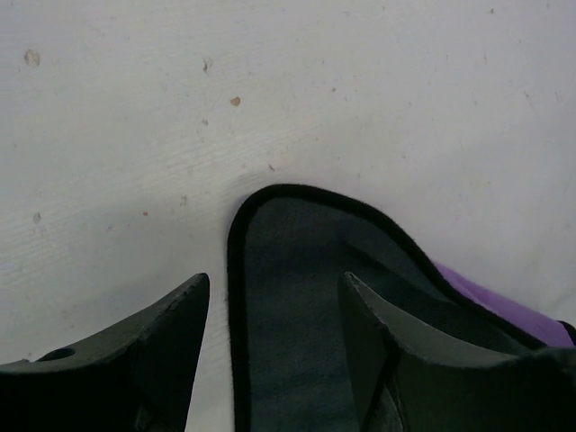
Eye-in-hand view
The spot at column 61, row 194 has a depth from the camera of 18.6cm.
The spot at column 172, row 389 has a depth from the camera of 9.9cm.
The spot at column 277, row 351 is at a depth of 23.3cm.
The direct distance between the spot at column 95, row 291 and the spot at column 172, row 389 works out to 12.1cm.
Along the camera's viewing axis, the spot at column 310, row 205 is 23.7cm out.
